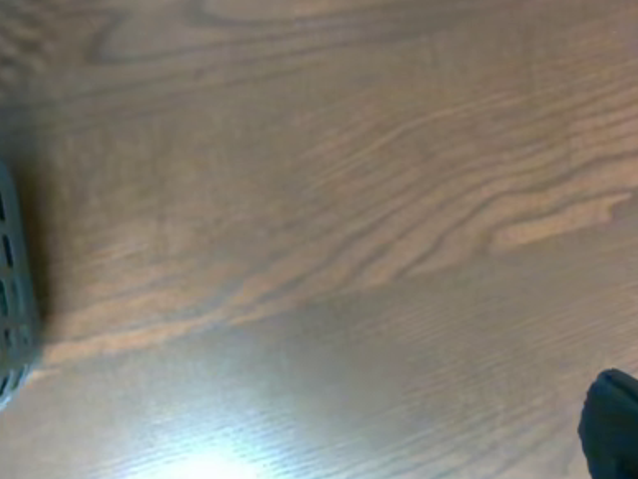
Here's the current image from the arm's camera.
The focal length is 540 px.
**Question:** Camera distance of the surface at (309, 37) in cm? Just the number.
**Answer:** 45.6

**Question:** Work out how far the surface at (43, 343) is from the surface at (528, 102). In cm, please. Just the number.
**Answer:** 45.2

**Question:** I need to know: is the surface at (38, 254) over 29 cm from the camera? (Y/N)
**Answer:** Y.

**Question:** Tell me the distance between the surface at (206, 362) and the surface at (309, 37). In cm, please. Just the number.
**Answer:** 28.9

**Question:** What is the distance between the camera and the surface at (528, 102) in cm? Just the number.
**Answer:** 44.8

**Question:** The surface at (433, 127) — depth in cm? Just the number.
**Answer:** 44.8

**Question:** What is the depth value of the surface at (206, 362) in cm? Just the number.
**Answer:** 43.7

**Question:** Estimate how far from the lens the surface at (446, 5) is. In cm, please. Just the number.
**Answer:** 45.5

